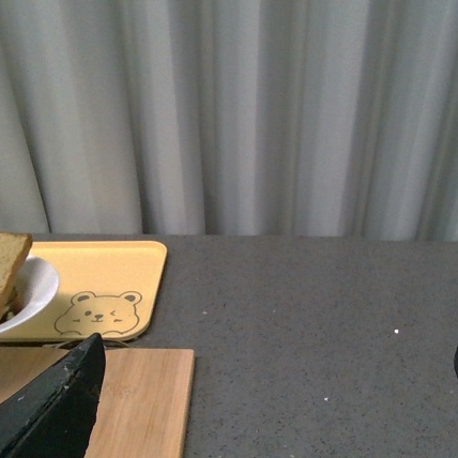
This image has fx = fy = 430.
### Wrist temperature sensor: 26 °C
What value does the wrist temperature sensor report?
26 °C

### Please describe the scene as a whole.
A dark grey speckled surface stands before a pale grey curtain, and most of its right side is bare. On the left are a yellow tray with a bear's face drawn on it, a white dish with a brown, bread-like item, and a light wooden board. Dark parts that appear to belong to the gripper are visible at the lower left and the right edge.

### From the tips of the fingers, how far forward along the approach axis is the plate seen at x=37, y=291, in inches? Roughly is fine.
11 inches

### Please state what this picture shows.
The picture shows a dark grey speckled tabletop with a yellow bear-patterned tray, a white dish and a wooden board on its left side, in front of a grey curtain.

